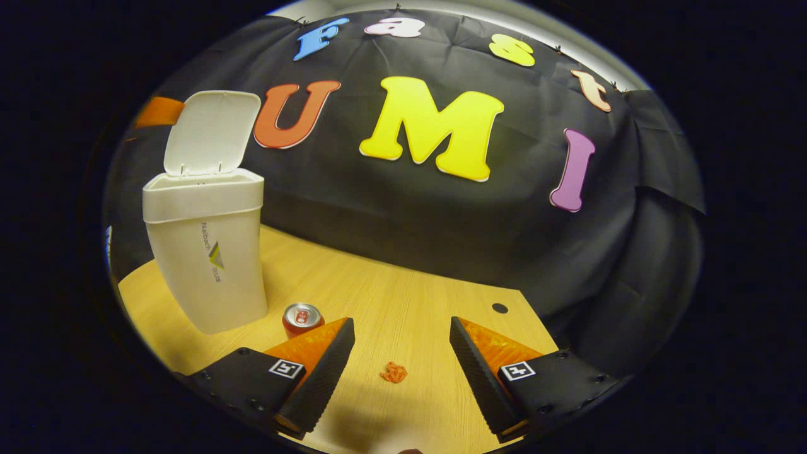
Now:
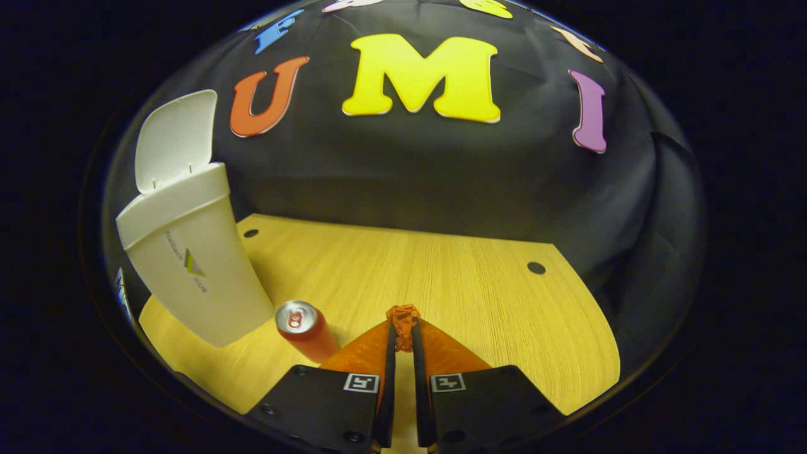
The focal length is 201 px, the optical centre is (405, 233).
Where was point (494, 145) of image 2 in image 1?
[479, 201]
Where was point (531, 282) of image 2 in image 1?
[493, 319]
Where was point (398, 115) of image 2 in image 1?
[405, 163]
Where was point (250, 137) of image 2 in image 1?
[270, 149]
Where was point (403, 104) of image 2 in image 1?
[411, 155]
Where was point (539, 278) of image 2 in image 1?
[502, 317]
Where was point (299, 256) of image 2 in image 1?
[294, 269]
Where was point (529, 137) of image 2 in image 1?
[510, 196]
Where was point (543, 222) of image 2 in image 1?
[512, 270]
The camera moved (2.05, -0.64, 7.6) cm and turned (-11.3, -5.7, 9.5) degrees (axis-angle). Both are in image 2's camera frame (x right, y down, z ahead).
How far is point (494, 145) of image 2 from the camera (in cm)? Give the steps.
Match in image 1: (479, 201)
Lens distortion: too large to triangulate
Estimated depth ≈ 37.8 cm
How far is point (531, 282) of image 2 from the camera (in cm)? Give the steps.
Match in image 1: (493, 319)
Lens distortion: too large to triangulate
Estimated depth ≈ 35.8 cm
